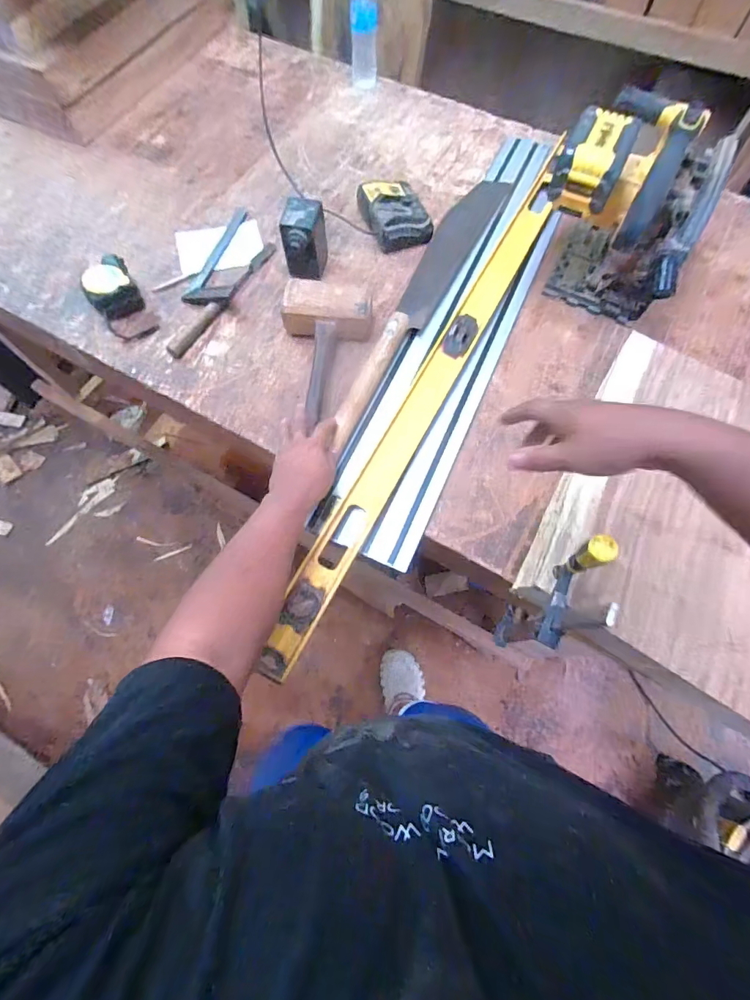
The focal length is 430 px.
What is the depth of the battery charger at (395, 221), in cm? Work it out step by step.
Opposite edges: (371, 181), (412, 248)
True size ≈ 15.1 cm
Size in pixels = √((412 − 371)² + (248 − 181)²) = 79 px
Depth = focal length × true size / size in pixels = 430 × 15.1 / 79 = 82.2 cm
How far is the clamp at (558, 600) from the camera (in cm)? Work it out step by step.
Opposite edges: (494, 639), (619, 549)
True size ≈ 19.3 cm
Size in pixels = √((619 − 494)² + (639 − 549)²) = 154 px
Depth = focal length × true size / size in pixels = 430 × 19.3 / 154 = 53.9 cm
